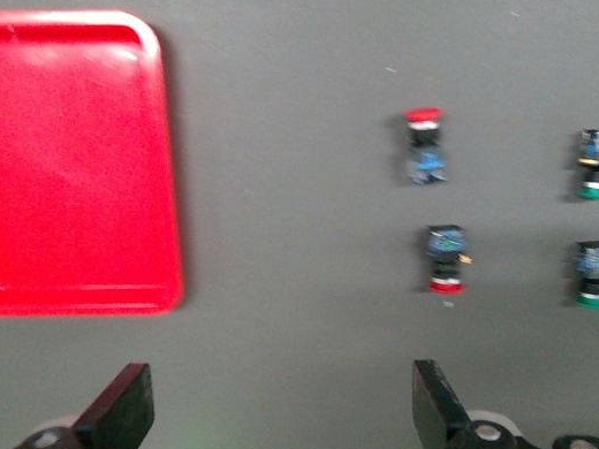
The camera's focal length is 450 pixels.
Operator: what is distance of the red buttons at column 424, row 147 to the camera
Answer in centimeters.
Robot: ~47.5 centimeters.
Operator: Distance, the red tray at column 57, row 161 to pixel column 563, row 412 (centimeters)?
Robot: ~71.9 centimeters.
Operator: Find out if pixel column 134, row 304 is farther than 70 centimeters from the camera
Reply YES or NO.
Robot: NO.
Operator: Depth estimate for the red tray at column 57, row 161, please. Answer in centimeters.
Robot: ~51.5 centimeters.
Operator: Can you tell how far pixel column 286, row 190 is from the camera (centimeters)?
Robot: ~52.2 centimeters.
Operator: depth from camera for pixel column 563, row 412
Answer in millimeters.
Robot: ~591 millimeters.
